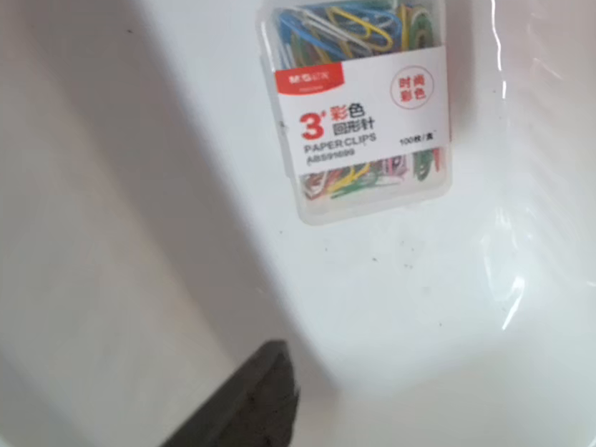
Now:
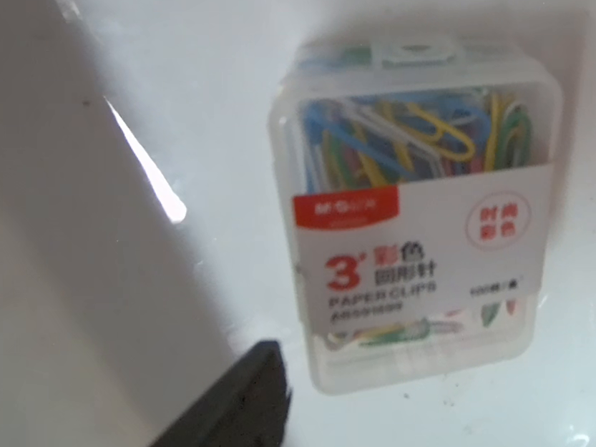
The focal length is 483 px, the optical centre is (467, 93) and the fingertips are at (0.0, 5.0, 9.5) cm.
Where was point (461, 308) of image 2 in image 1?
[396, 155]
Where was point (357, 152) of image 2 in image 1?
[314, 46]
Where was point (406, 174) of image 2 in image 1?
[347, 58]
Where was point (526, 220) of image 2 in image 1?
[431, 87]
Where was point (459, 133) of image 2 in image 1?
[382, 32]
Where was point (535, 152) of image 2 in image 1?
[434, 42]
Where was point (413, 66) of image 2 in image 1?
out of view
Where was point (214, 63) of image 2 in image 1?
out of view
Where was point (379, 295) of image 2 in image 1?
[338, 143]
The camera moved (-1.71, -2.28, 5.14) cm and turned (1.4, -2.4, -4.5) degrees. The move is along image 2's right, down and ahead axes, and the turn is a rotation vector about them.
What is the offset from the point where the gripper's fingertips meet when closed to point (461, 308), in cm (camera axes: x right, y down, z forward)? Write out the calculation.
In image 1: (396, 155)
Lens distortion: small
Corrected for the turn = (396, 155) rotated by (-1.4, 2.4, 4.5) degrees = (411, 162)
Disparity in y = 162 - 308 = -146 px
Pixels from centre = 162 - 93 = 69 px
Depth = (focal length × move down - pixels from centre × move ahead) / disparity = (483 × (-2.28) - 69 × 5.14) / (-146) = (-1101.24 - 354.66) / (-146) = -1455.9 / (-146) = 10.0 cm
Right of the camera ≈ -0.1 cm
Down from the camera ≈ 4.2 cm
From the fingertips = (right, down, depth) - fingertips = (-0.1, 4.2, 10.0) - (0.0, 5.0, 9.5) = (-0.1, -0.8, 0.5) cm
Between the fingers? maybe
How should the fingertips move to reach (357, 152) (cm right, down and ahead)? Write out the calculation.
In image 1: (314, 46)
Lens distortion: small, but non-square pixels can throw off triangulation
Estimated depth ≈ 8.5 cm
Right of the camera = (x - centre x) × depth / focal length = (357 - 467) × 8.5 / 483 = -1.9 cm
Down from the camera = (y - centre y) × depth / focal length = (152 - 93) × 8.5 / 483 = 1.0 cm
From the fingertips = (right, down, depth) - fingertips = (-1.9, 1.0, 8.5) - (0.0, 5.0, 9.5) = (-1.9, -4.0, -1.0) cm
Between the fingers? no
